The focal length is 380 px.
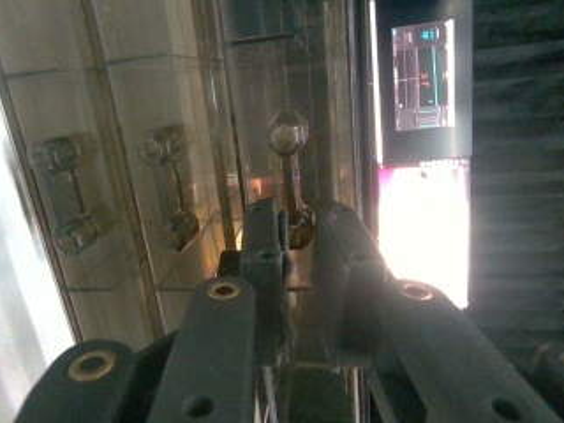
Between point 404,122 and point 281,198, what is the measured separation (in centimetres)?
159.2

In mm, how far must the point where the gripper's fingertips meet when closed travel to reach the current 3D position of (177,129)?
44

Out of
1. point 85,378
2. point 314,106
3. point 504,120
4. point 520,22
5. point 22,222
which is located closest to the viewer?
point 85,378

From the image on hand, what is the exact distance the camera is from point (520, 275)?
82.86 inches

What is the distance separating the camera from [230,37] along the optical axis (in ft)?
0.27

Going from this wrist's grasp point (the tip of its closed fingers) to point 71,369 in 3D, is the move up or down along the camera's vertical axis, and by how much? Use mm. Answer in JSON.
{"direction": "down", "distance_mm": 16}

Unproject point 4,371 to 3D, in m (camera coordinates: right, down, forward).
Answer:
(-0.082, 0.047, 0.108)

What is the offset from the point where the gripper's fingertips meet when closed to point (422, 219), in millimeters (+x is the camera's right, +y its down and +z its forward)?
(629, 29, 1663)

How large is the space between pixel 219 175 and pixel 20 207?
0.223 feet

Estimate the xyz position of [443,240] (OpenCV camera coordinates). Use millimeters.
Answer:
(741, 134, 1813)

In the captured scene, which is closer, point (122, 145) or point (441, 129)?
point (122, 145)

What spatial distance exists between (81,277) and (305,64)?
0.09 metres

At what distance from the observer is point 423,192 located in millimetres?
1727

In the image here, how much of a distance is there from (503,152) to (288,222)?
81.72 inches

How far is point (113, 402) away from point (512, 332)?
263.1cm

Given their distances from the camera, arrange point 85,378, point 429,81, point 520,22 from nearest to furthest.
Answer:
1. point 85,378
2. point 429,81
3. point 520,22

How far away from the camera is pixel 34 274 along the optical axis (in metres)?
0.12

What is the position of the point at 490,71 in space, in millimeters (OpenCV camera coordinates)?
(915, -617, 1732)

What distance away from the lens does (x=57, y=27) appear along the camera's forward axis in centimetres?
8.4

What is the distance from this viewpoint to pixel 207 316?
0.06 meters

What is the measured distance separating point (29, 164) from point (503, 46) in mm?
2012

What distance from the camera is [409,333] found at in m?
0.06

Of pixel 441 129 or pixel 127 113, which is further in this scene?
pixel 441 129

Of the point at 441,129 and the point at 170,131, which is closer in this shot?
the point at 170,131

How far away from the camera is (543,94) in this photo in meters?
1.77

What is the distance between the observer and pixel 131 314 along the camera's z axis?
0.373 feet

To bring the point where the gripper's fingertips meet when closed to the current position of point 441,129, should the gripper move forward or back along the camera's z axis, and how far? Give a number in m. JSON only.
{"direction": "forward", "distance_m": 1.461}
